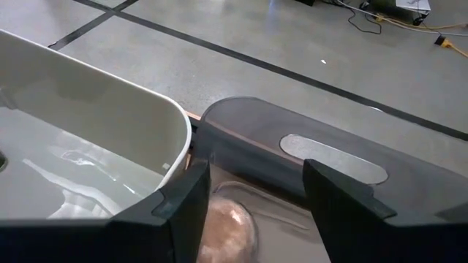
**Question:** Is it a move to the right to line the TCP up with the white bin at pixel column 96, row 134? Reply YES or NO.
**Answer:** NO.

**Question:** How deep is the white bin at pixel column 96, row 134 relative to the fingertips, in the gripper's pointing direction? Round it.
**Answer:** Roughly 6 cm.

